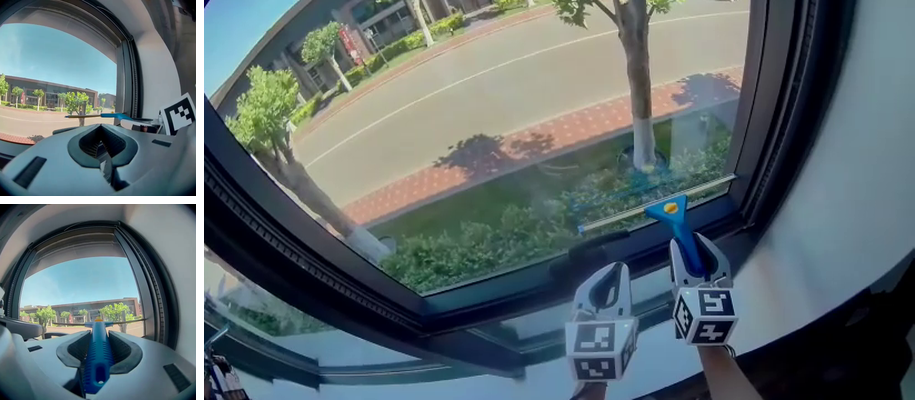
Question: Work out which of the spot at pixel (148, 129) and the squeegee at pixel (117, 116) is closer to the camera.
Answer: The spot at pixel (148, 129).

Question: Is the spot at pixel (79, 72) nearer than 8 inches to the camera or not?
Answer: No.

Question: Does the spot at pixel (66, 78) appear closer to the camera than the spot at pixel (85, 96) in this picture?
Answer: Yes.

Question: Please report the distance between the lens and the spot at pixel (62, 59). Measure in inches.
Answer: 10.0 inches.

